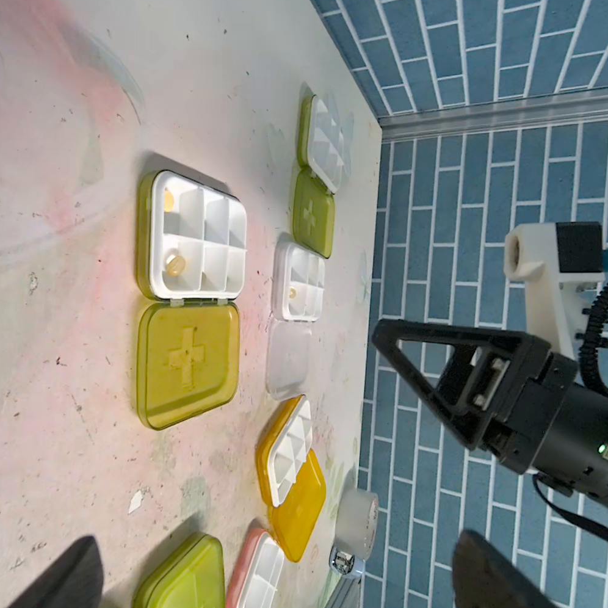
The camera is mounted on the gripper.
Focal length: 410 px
The white compartmented tray @ [199, 217], compared to the green lid @ [312, 222], appears on the left side in the image.
the green lid @ [312, 222] is the destination; in depth from the camera, the white compartmented tray @ [199, 217] goes farther
